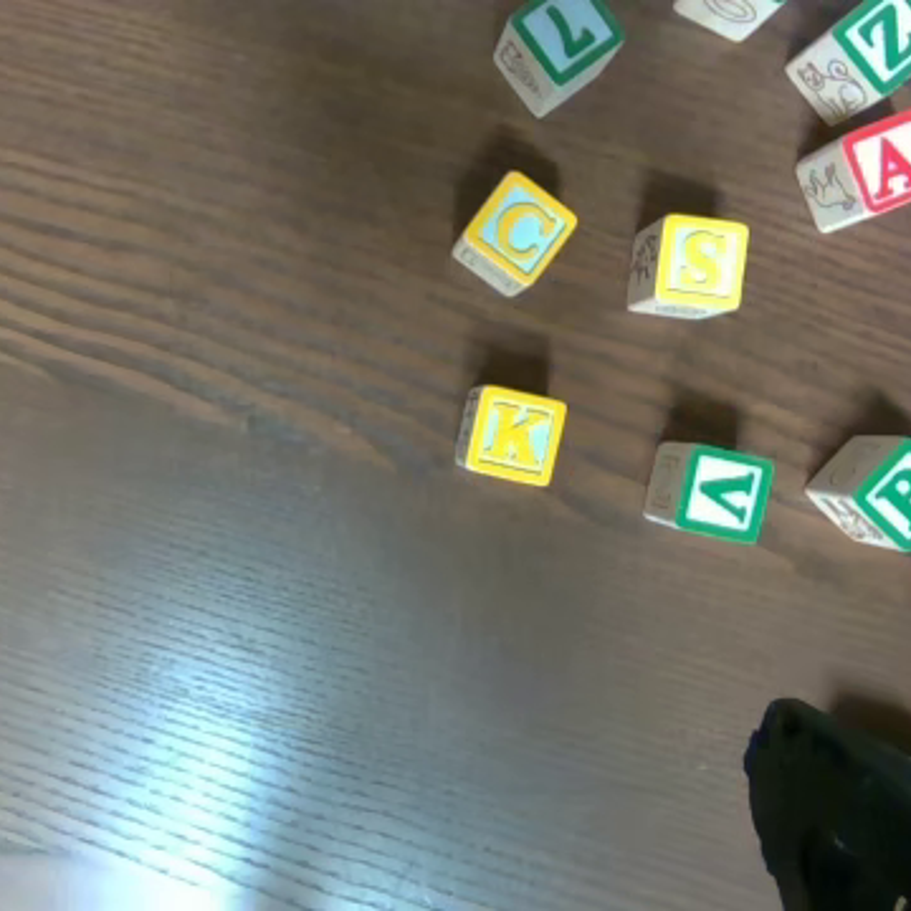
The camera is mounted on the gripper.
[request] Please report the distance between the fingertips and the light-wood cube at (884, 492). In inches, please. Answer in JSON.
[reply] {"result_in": 10.7}
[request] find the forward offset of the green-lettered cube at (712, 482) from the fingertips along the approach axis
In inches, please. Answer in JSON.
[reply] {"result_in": 7.2}
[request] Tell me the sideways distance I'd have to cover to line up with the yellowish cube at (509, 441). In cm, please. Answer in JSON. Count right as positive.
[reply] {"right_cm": 6.0}
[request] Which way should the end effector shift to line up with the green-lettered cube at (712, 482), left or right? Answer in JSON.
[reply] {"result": "right"}
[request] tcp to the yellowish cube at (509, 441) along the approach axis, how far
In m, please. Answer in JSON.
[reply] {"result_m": 0.189}
